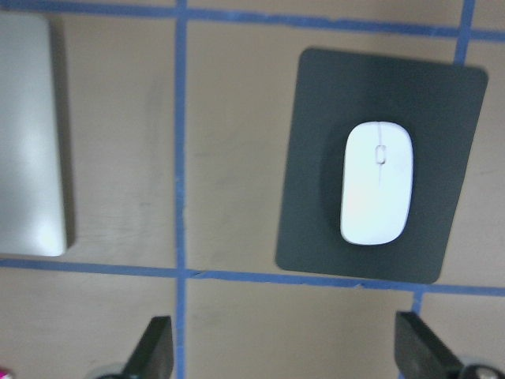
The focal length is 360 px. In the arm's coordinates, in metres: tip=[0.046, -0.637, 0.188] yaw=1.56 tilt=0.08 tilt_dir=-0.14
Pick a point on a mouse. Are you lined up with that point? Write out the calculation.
Mouse: pixel (377, 177)
Going straight down, the gripper lands at: (269, 216)
Offset right in the picture: about 0.093 m
Offset up in the picture: about 0.039 m
Picture right, in the arm's axes = (cos(yaw), sin(yaw)) = (cos(1.56), sin(1.56)) = (0.011, 1.000)
Picture up, in the arm's axes = (-sin(yaw), cos(yaw)) = (-1.000, 0.011)
Move = offset right * picture right + offset up * picture up = 0.093 * (0.011, 1.000) + 0.039 * (-1.000, 0.011) = (-0.038, 0.093) m
Goal = tip + move = (0.046, -0.637) + (-0.038, 0.093) = (0.008, -0.544) m
Length of the move = sqrt((-0.038)^2 + 0.093^2) = 0.100 m
Lined up (within 0.02 m)? 0.100 >= 0.02, so no
